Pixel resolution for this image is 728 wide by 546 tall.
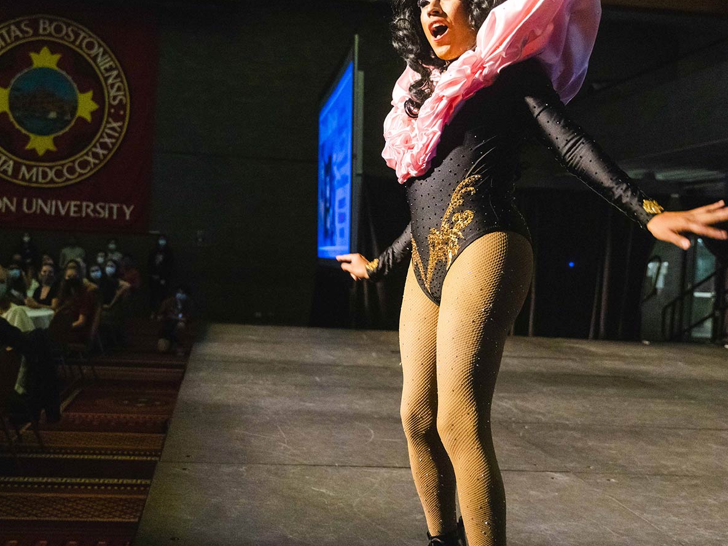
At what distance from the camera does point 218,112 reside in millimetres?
12782

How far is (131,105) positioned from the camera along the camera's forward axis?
1248 cm

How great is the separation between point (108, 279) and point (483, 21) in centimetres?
880

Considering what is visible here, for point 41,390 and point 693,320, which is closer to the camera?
point 41,390

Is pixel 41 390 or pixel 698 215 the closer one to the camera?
pixel 698 215

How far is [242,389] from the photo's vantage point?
4591mm

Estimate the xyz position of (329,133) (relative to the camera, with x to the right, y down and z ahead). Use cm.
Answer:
(-34, -135, 887)

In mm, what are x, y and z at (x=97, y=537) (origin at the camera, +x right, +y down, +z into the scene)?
(-1001, 994, 3402)

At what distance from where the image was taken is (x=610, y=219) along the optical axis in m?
11.0

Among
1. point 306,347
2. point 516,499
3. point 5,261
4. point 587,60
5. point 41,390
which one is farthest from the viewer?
point 5,261

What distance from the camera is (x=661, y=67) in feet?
32.5

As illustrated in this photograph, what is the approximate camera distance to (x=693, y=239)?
34.8 feet

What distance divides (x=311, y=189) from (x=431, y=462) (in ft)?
37.7

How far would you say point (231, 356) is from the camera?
6.12 m

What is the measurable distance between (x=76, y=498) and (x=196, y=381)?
0.97m

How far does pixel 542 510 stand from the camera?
8.21 ft

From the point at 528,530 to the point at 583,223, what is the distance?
909cm

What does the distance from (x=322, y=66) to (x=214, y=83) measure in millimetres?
1537

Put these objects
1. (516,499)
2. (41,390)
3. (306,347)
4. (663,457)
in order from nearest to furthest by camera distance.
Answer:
(516,499) < (663,457) < (41,390) < (306,347)

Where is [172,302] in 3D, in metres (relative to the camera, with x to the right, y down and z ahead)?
(-2.11, 0.33, 10.02)

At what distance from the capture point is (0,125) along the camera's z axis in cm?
1205

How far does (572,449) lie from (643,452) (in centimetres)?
27

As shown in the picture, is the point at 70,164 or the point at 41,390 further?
the point at 70,164
